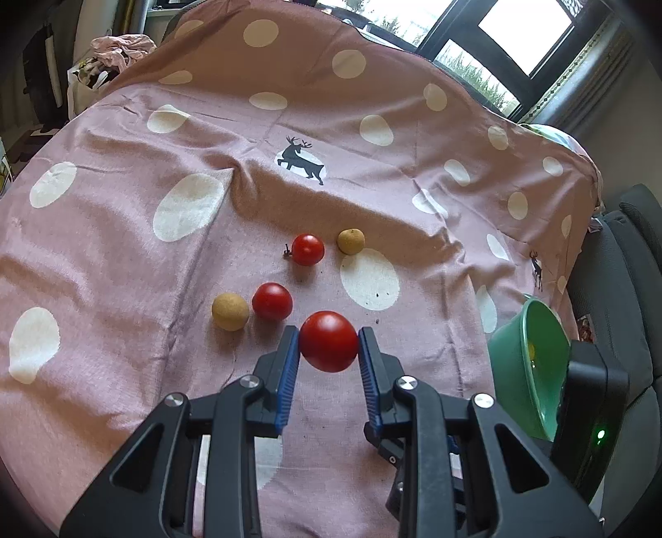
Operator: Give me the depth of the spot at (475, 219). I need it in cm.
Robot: 43 cm.
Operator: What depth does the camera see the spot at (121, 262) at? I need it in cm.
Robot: 14 cm.
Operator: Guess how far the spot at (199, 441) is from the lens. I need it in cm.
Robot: 6 cm.
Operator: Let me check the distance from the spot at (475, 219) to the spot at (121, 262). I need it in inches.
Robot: 21 in.
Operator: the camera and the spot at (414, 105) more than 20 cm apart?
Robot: Yes.
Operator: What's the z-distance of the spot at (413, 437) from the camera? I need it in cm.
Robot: 5 cm.
